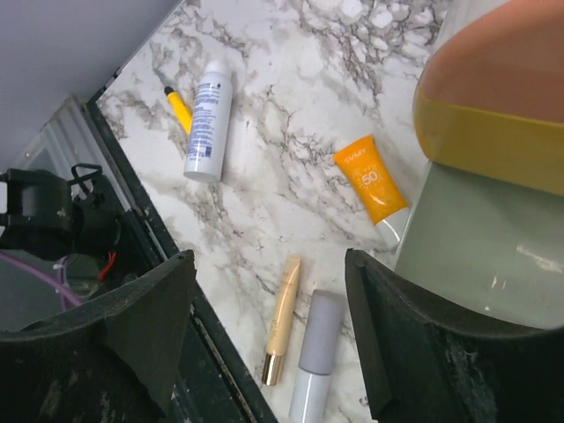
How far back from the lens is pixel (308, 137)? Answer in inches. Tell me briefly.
Seen from the camera, pixel (308, 137) lies at a depth of 15.3 inches.
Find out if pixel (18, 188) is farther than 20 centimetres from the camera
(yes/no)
yes
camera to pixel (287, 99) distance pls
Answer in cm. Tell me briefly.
Pixel (287, 99) has a depth from the camera of 41.3 centimetres.
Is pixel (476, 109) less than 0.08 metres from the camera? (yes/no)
no
